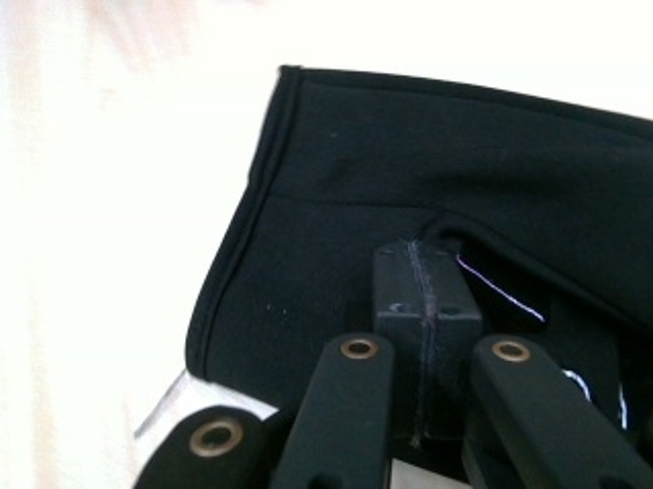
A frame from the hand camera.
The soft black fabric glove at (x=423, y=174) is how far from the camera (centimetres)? Close to 12.9 cm.
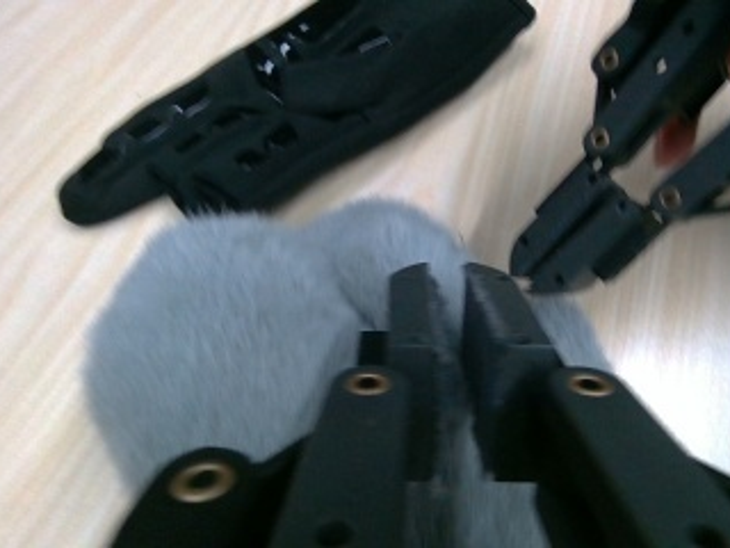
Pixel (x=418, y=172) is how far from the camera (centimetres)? Close to 21.9 cm.
